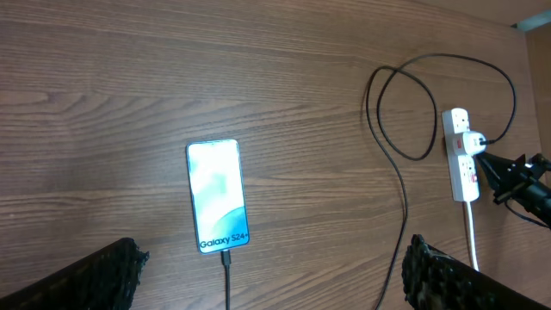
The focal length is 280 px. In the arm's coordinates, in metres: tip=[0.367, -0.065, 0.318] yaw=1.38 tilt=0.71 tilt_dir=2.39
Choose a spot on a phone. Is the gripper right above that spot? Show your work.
Phone: pixel (213, 155)
Going straight down, the gripper lands at: (178, 206)
Offset right in the image ≈ 0.043 m
Offset up in the image ≈ 0.072 m
Image right, in the arm's axes = (cos(yaw), sin(yaw)) = (cos(1.38), sin(1.38)) = (0.190, 0.982)
Image up, in the arm's axes = (-sin(yaw), cos(yaw)) = (-0.982, 0.190)
Move = offset right × image right + offset up × image up = 0.043 × (0.190, 0.982) + 0.072 × (-0.982, 0.190) = (-0.063, 0.056) m
Target = tip + move = (0.367, -0.065) + (-0.063, 0.056) = (0.304, -0.009) m
Distance to move = √((-0.063)² + 0.056²) = 0.084 m
Lined up (within 0.02 m)? 0.084 ≥ 0.02, so no
